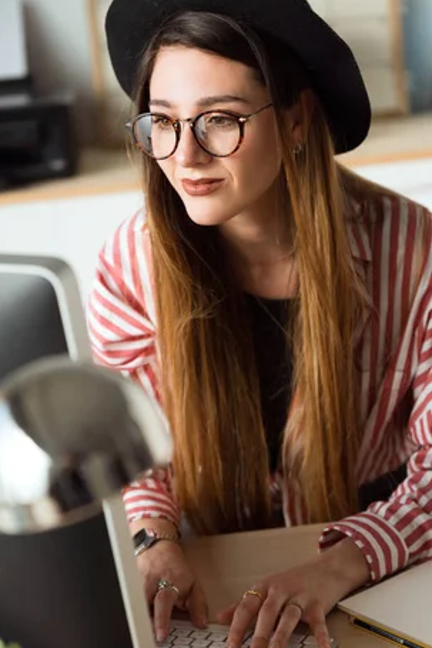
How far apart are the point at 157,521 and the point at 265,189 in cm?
42

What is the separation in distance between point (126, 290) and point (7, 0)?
71.8 inches

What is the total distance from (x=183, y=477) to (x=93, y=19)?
198 centimetres

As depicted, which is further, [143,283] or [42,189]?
[42,189]

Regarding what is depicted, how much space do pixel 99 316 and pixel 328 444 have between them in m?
0.34

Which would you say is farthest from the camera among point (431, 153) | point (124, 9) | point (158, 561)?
point (431, 153)

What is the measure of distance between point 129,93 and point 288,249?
29cm

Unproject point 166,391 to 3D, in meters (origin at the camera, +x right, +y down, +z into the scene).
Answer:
(-0.06, 0.08, 1.58)

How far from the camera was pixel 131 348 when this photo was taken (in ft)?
5.32

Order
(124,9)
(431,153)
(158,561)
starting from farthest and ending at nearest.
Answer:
1. (431,153)
2. (124,9)
3. (158,561)

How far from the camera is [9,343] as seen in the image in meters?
0.85

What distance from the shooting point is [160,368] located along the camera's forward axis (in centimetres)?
160

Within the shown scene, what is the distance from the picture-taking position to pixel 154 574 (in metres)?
1.30

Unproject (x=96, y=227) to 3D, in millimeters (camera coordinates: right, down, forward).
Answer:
(-276, -222, 2990)

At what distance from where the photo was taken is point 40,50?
3.36m

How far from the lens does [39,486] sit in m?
0.59

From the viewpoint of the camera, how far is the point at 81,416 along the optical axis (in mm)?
599

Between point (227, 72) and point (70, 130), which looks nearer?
point (227, 72)

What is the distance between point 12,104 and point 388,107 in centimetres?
98

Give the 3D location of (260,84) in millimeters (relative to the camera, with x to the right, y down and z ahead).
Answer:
(51, -277, 1502)

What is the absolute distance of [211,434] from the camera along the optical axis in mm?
1556

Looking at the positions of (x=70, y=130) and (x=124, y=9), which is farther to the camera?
(x=70, y=130)

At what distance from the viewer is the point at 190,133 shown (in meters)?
1.46
